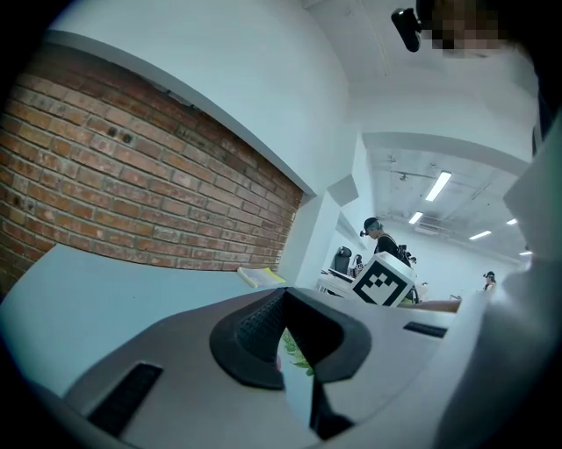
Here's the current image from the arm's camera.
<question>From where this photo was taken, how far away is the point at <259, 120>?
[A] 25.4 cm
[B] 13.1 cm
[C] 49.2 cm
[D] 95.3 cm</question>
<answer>C</answer>
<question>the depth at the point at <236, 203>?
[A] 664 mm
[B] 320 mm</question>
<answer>A</answer>
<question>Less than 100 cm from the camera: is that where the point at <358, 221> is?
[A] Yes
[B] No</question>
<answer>B</answer>
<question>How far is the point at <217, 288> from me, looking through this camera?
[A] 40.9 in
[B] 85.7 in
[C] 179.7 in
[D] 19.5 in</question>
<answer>D</answer>
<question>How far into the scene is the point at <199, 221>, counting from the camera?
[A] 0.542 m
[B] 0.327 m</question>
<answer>A</answer>
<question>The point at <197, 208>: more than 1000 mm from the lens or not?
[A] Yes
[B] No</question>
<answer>B</answer>
